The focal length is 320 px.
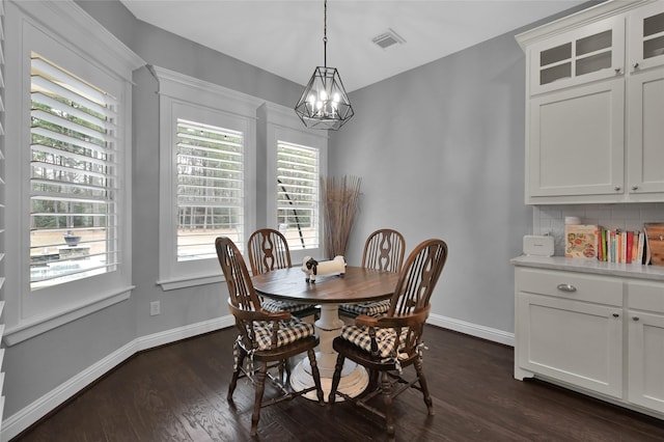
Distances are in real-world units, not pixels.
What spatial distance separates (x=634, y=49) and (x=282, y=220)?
335cm

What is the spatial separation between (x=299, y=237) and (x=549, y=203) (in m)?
2.69

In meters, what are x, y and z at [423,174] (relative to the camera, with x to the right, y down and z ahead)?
(1.01, -0.51, 3.56)

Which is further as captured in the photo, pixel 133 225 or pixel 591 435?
pixel 133 225

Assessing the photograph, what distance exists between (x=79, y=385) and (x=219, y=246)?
1.49 m

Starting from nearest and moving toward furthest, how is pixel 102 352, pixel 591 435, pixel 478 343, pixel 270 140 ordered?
pixel 591 435, pixel 102 352, pixel 478 343, pixel 270 140

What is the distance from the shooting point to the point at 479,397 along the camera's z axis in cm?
212

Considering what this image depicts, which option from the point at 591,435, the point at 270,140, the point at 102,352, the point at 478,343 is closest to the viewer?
the point at 591,435

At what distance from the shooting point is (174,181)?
302 cm

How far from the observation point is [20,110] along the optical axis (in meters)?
1.80

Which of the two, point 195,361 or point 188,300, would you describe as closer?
point 195,361

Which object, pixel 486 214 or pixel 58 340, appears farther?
pixel 486 214

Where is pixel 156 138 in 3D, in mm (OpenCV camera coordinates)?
(-1582, -742, 2902)

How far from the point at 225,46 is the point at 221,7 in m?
0.61

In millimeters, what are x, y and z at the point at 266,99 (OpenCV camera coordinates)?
(-768, -1421, 3762)

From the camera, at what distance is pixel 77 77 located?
2215 millimetres

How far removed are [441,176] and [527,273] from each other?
140 cm

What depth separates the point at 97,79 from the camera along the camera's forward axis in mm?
2359

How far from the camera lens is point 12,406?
1.75 meters

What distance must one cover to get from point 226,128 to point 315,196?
147 cm

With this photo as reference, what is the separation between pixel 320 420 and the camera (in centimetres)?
188

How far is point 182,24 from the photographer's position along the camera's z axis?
9.34 ft

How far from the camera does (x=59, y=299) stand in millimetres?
2064
